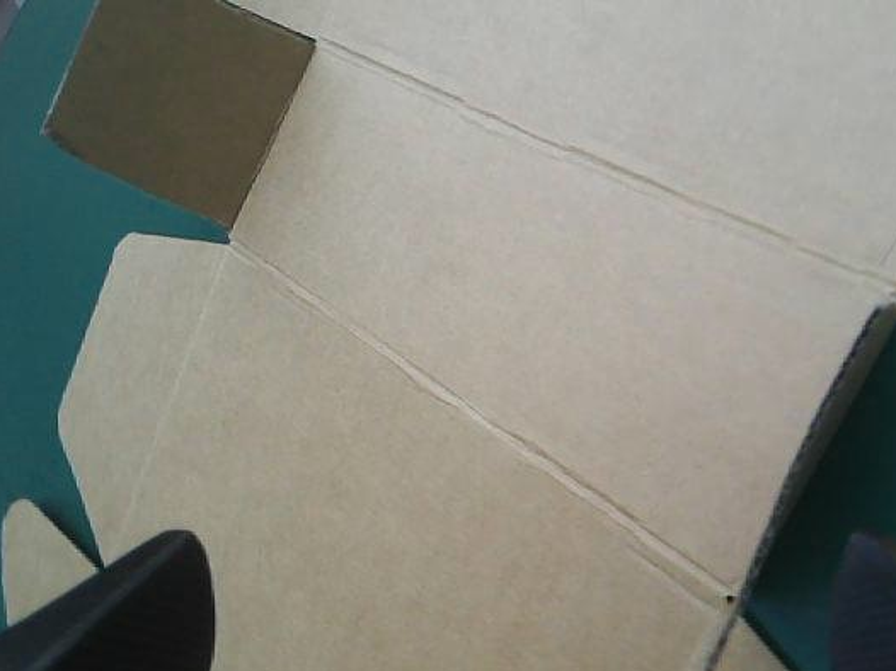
Q1. How far does the arm still need to advance before the fingertips are even with the box at 528,341?
[A] 0.044 m [B] 0.088 m [C] 0.176 m
A1. [C]

Q2. I need to line up with the box at 528,341. How far sideways?
A2. 0.005 m right

